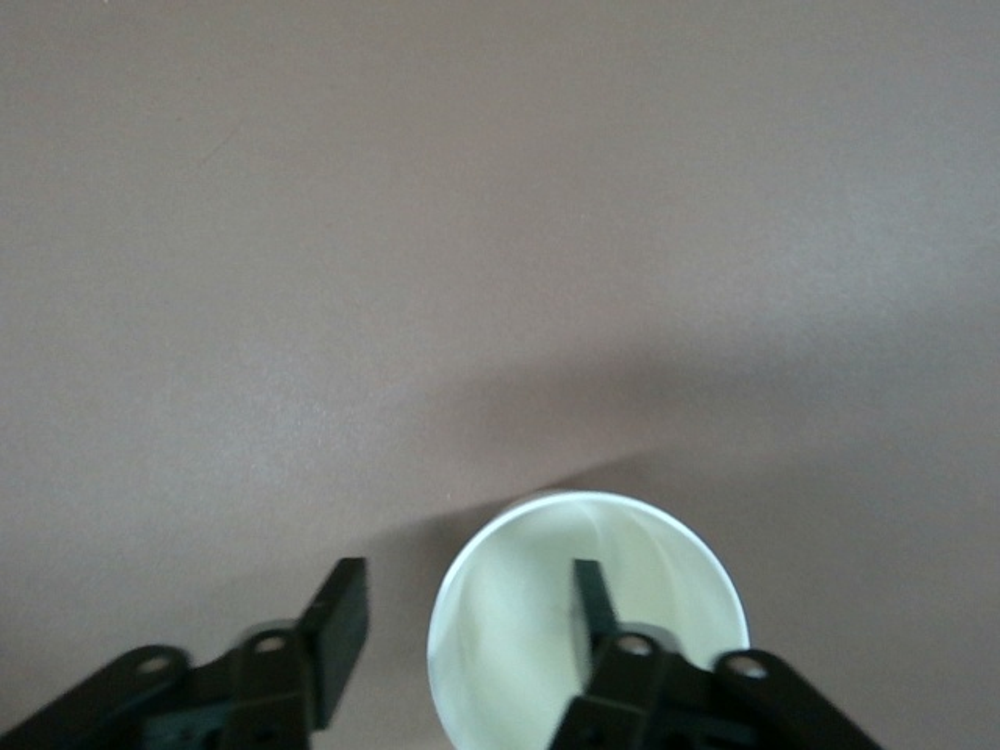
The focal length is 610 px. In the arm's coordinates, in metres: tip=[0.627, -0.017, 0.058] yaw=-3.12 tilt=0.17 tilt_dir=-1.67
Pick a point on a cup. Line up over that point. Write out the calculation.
Cup: at (522, 627)
Spot straight below the gripper: (471, 584)
Error right in the picture ~ 0.017 m
Error up in the picture ~ -0.020 m
Picture right, in the arm's axes = (cos(yaw), sin(yaw)) = (cos(-3.12), sin(-3.12)) = (-1.000, -0.022)
Picture up, in the arm's axes = (-sin(yaw), cos(yaw)) = (0.022, -1.000)
Move = error right * picture right + error up * picture up = 0.017 * (-1.000, -0.022) + (-0.020) * (0.022, -1.000) = (-0.017, 0.020) m
Goal = tip + move = (0.627, -0.017) + (-0.017, 0.020) = (0.610, 0.003) m
Length of the move = sqrt((-0.017)**2 + 0.020**2) = 0.026 m
Lined up before moving (within 0.02 m)? 0.026 >= 0.02, so no
